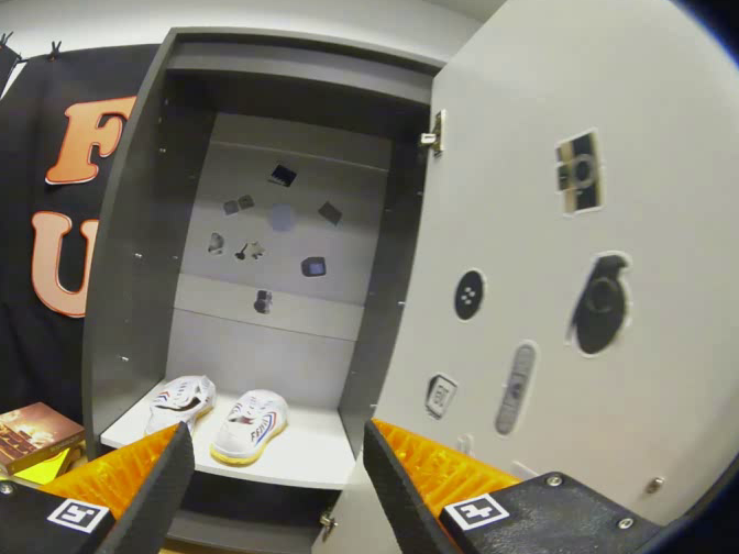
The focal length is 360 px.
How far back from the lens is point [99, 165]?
595 millimeters

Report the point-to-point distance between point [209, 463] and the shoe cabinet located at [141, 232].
338 millimeters

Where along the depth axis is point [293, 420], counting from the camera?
528 millimeters

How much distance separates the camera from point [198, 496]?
441 millimeters

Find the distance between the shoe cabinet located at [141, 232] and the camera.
377 millimeters

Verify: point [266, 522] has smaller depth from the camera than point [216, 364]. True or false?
True

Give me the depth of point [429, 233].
376 millimeters

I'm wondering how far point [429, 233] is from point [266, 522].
539 millimeters

